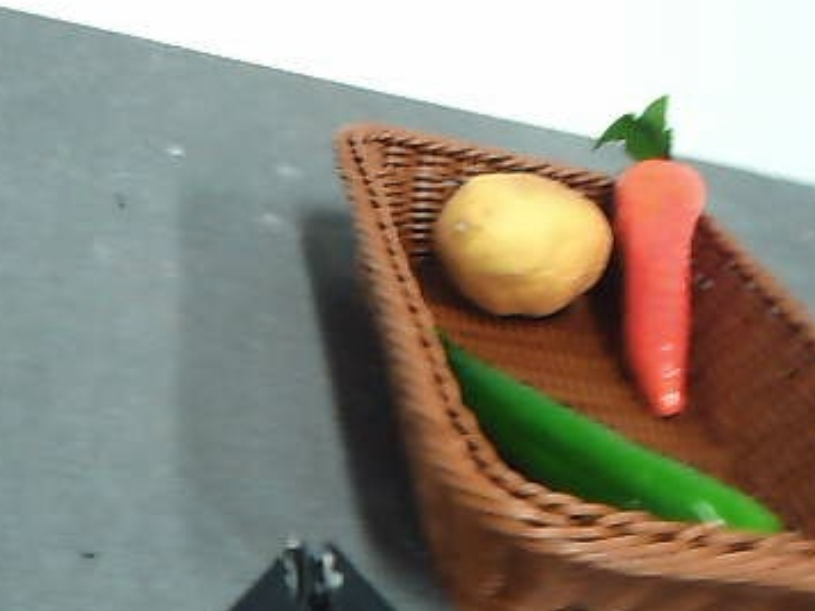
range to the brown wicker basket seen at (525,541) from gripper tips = 0.140 metres
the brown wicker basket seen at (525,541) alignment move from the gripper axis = right 0.054 metres; down 0.060 metres
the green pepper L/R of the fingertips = right
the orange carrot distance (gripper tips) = 0.368 metres
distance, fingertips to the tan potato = 0.326 metres
